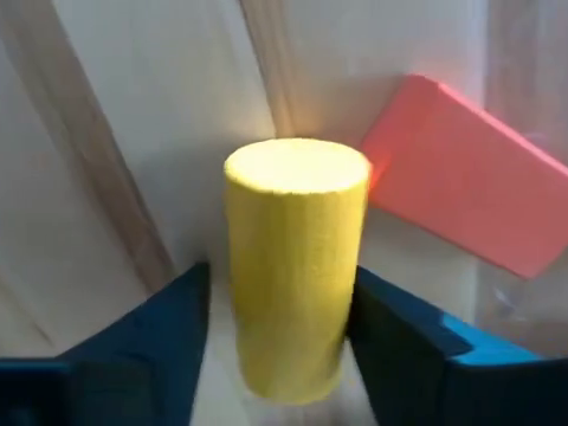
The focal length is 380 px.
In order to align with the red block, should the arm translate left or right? right
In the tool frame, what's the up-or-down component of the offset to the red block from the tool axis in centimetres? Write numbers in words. up: three centimetres
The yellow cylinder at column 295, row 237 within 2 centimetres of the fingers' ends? no
